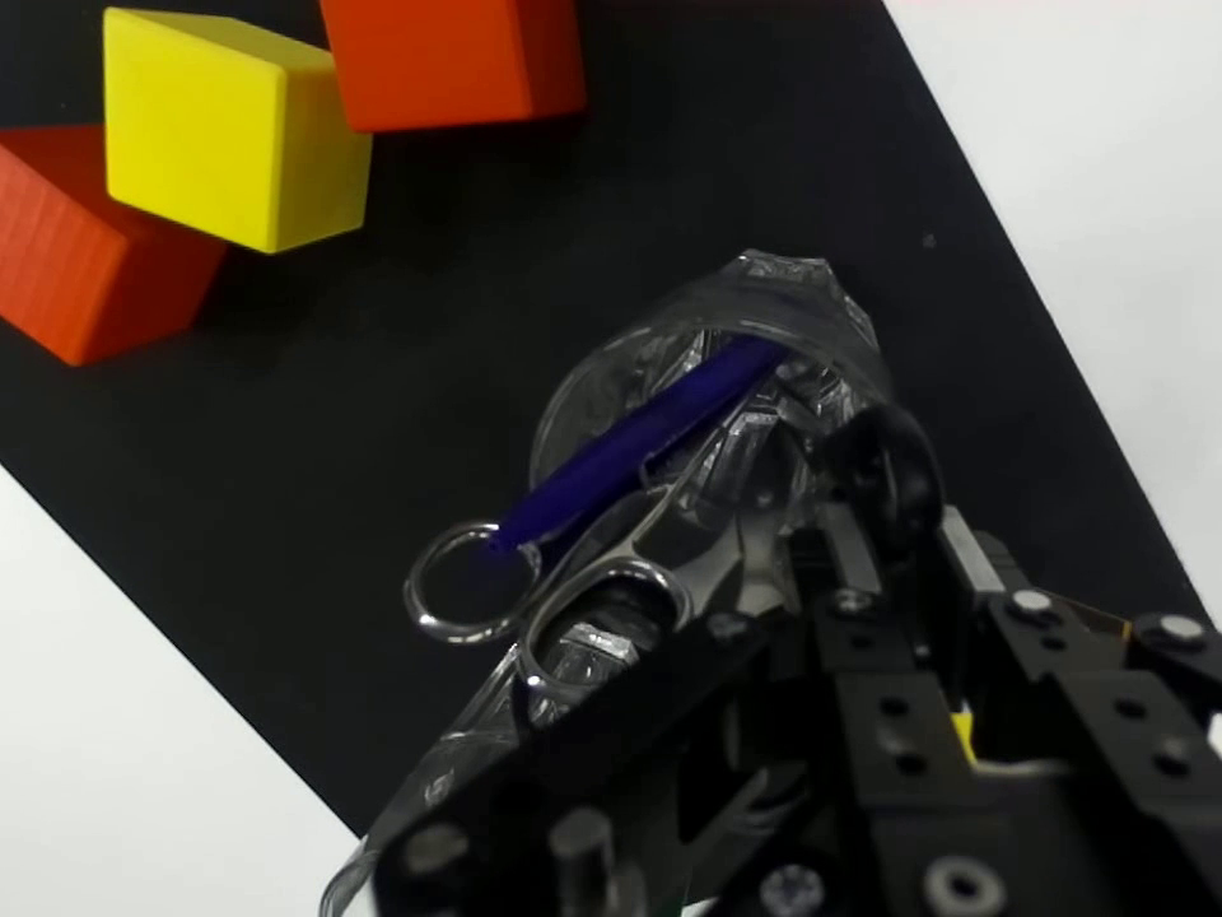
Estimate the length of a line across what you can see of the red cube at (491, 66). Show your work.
Real span ≈ 6.6 cm
Edge pixels: (336, 66), (583, 66)
Span in pixels = 583 - 336 = 247 px
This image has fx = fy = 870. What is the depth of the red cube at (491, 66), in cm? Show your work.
Distance from the camera = focal length × real span / span in pixels = 870 × 6.6 / 247 = 23.2 cm
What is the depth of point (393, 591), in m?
0.35
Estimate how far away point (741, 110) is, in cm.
25.5
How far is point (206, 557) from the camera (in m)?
0.35
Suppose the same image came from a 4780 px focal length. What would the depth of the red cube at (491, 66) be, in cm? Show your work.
Distance from the camera = focal length × real span / span in pixels = 4780 × 6.6 / 247 = 127.7 cm
